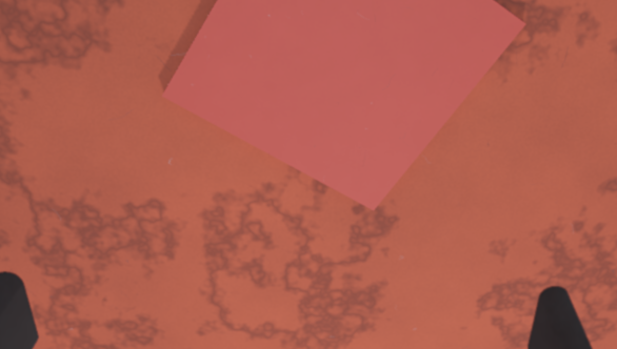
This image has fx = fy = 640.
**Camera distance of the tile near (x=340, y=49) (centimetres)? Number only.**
17.4

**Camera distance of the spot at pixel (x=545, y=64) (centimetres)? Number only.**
17.9

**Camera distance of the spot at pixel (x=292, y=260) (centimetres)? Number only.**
21.5

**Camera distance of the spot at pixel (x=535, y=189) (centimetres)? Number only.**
20.0

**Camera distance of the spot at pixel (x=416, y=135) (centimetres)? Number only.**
18.8

